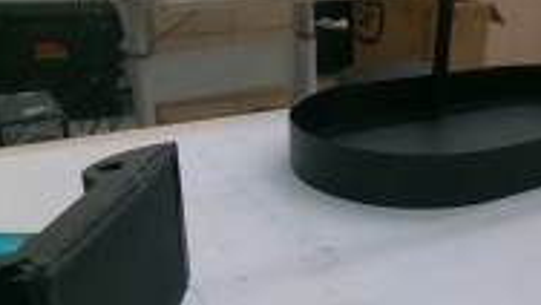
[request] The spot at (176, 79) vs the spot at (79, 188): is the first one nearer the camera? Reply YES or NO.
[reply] NO
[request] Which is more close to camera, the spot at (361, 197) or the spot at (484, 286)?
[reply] The spot at (484, 286)
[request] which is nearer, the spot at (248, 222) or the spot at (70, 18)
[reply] The spot at (248, 222)
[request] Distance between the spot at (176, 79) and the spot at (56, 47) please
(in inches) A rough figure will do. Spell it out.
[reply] Fifteen inches
